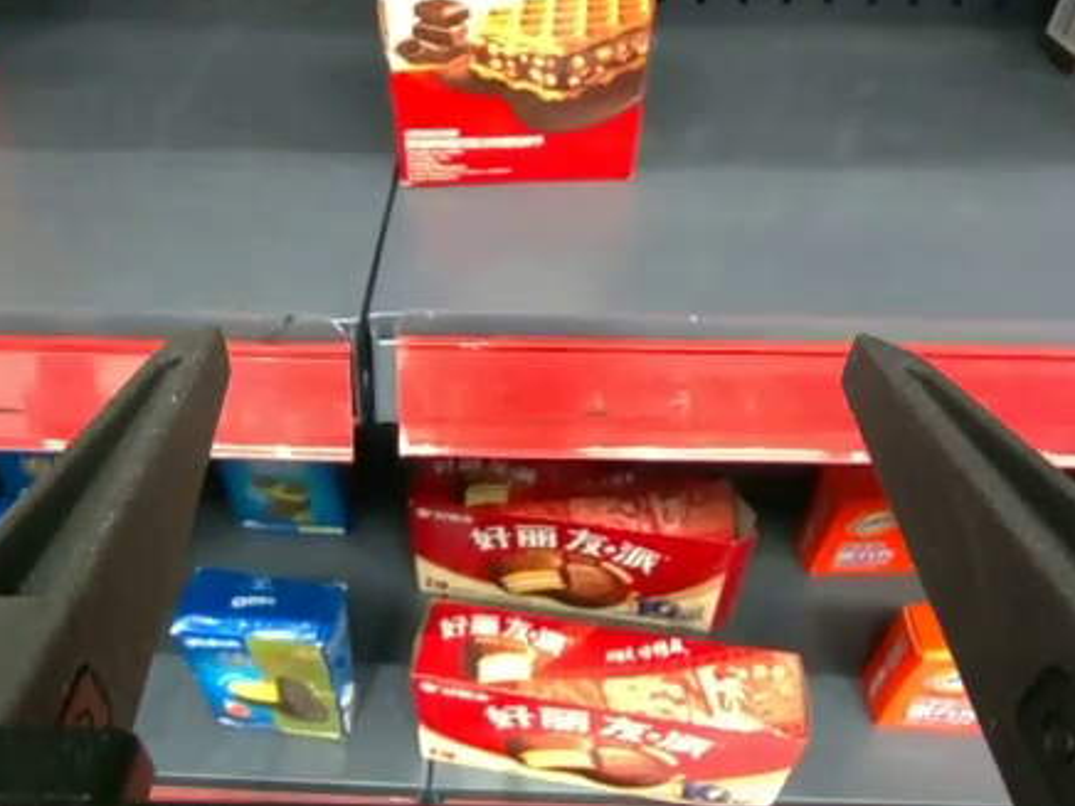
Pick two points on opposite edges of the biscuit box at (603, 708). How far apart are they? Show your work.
Physical span ≈ 21.9 cm
Edges: (413, 679), (806, 739)
Apparent span = √((806 − 413)² + (739 − 679)²) = 398 px
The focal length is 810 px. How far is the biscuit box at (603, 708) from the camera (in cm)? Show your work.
Depth = focal length × physical span / apparent span = 810 × 21.9 / 398 = 44.6 cm
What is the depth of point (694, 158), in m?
0.33
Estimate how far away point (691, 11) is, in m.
0.45
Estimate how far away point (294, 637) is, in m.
0.47
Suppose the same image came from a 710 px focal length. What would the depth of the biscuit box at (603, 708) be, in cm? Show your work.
Depth = focal length × physical span / apparent span = 710 × 21.9 / 398 = 39.1 cm
